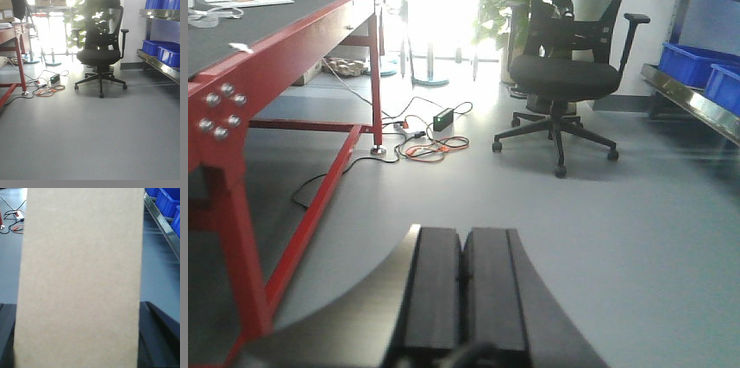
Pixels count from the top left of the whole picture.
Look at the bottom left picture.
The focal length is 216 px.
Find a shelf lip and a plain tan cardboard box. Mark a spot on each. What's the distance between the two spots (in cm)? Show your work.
Shelf lip: pixel (175, 243), depth ≈ 157.3 cm
Plain tan cardboard box: pixel (80, 265), depth ≈ 7.9 cm
Difference in the image plane ≈ 76.5 cm
Depth difference = 157.3 - 7.9 = 149.4 cm
Distance = sqrt(difference in the image plane^2 + depth difference^2) = sqrt(76.5^2 + 149.4^2) = 167.8 cm
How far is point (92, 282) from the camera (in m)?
0.079
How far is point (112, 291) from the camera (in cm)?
7.8
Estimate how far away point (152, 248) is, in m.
2.074
